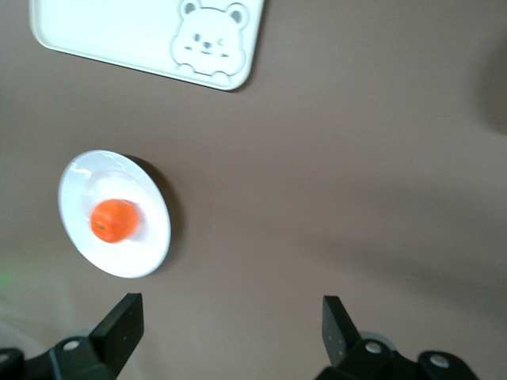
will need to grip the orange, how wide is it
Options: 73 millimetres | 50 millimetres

73 millimetres

